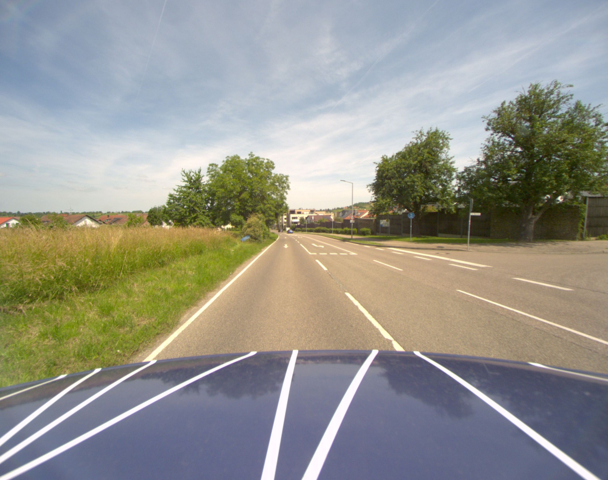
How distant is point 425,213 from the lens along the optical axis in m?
27.7

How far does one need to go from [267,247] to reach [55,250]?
1740 cm

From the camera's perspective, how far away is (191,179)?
28.9 m

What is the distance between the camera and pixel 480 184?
20.5 meters

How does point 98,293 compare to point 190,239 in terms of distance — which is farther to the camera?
point 190,239

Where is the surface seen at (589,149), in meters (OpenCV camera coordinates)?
(18.25, -5.81, 15.68)

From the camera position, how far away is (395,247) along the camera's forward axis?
65.3ft

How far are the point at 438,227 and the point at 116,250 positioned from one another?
32.0 meters

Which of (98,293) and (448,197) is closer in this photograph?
(98,293)

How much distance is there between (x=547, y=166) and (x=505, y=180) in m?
3.34

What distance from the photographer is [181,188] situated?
97.1ft

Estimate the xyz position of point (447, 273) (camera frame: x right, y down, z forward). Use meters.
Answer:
(5.29, 1.25, 9.03)

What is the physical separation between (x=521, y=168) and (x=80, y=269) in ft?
81.6

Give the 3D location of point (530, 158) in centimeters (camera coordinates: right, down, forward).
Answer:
(1624, -591, 1746)

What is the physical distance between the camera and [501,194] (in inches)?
668

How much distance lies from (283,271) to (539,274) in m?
9.65

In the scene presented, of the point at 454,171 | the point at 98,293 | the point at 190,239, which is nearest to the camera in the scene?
the point at 98,293

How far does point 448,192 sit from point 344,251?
15.7 meters

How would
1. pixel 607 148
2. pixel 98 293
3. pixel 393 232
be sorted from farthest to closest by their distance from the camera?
pixel 393 232, pixel 607 148, pixel 98 293

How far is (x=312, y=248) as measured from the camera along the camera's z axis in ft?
65.4

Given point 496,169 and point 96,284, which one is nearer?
point 96,284

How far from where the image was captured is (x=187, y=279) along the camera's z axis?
7.06m

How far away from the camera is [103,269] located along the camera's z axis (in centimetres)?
509
